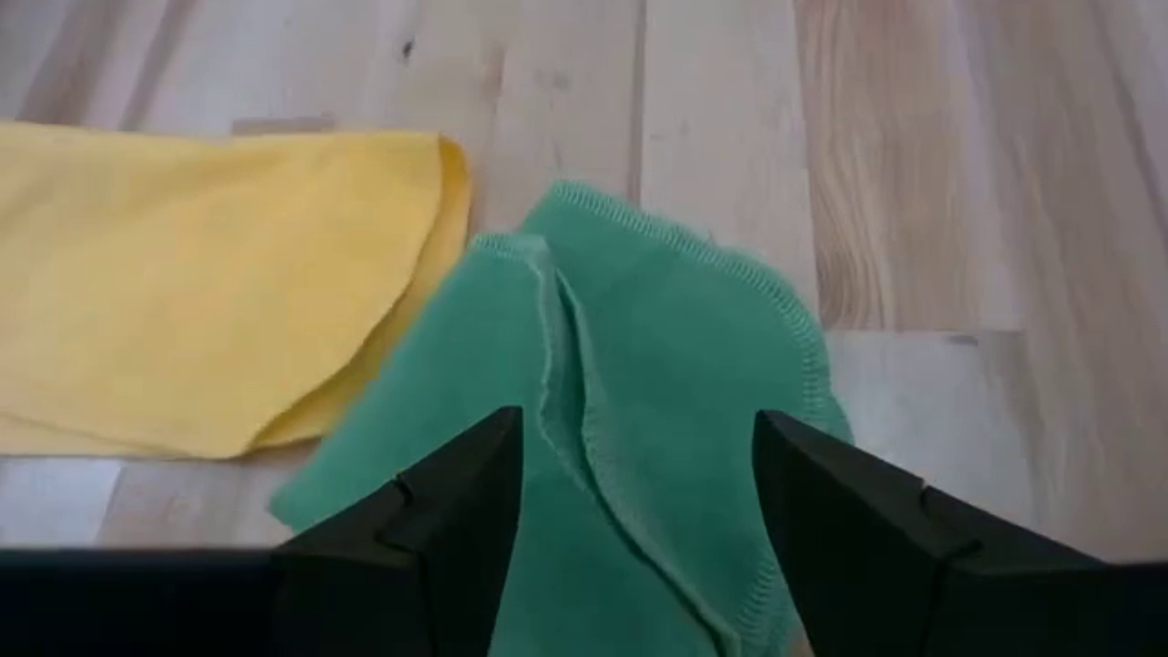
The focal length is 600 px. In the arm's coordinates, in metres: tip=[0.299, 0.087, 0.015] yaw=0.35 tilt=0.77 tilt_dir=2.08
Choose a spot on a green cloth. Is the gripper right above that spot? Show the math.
Green cloth: at (603, 322)
Where the gripper would land: (648, 453)
Error right in the picture ≈ -0.009 m
Error up in the picture ≈ 0.030 m
Picture right, in the arm's axes = (cos(yaw), sin(yaw)) = (cos(0.35), sin(0.35)) = (0.939, 0.343)
Picture up, in the arm's axes = (-sin(yaw), cos(yaw)) = (-0.343, 0.939)
Move = error right × picture right + error up × picture up = -0.009 × (0.939, 0.343) + 0.030 × (-0.343, 0.939) = (-0.019, 0.025) m
New position = tip + move = (0.299, 0.087) + (-0.019, 0.025) = (0.280, 0.112) m
Distance to move = √((-0.019)² + 0.025²) = 0.031 m
Lined up (within 0.02 m)? 0.031 ≥ 0.02, so no
